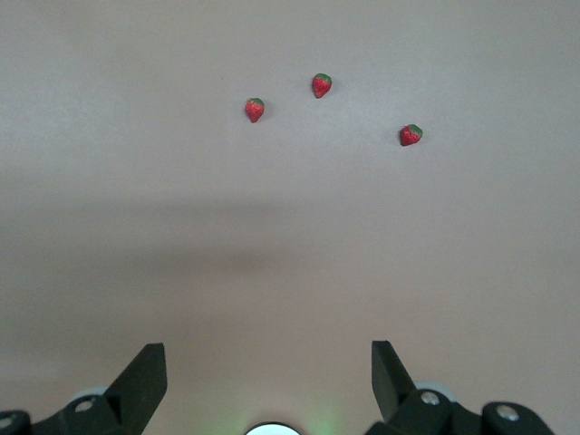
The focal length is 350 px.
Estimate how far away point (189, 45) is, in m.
0.58
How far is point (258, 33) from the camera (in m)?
0.58
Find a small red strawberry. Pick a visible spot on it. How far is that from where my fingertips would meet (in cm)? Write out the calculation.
Where the fingertips would meet: at (269, 346), depth ≈ 16.4 cm
Small red strawberry: at (411, 133), depth ≈ 58.3 cm
Forward = object depth - fingertip depth = 58.3 - 16.4 = 41.9 cm
Right of the fingertips ≈ 21.0 cm
Down from the fingertips ≈ -20.2 cm
Total distance = sqrt(forward^2 + right^2 + down^2) = sqrt(41.9^2 + 21.0^2 + (-20.2)^2) = 51.0 cm
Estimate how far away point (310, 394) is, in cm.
70.3
